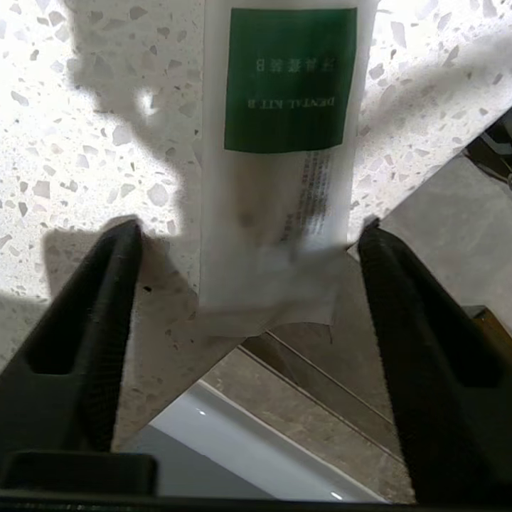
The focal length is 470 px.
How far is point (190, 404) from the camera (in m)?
0.490
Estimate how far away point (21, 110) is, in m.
0.113
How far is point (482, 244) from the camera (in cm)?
113.3
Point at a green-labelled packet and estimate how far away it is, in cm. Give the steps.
Location: (284, 128)
Edge pixels: (227, 77), (351, 83)
Size in the image = √((351 - 227)² + (83 - 77)²) = 124 px
Real size ≈ 2.7 cm
Depth = focal length × real size / size in the image = 470 × 2.7 / 124 = 10.2 cm
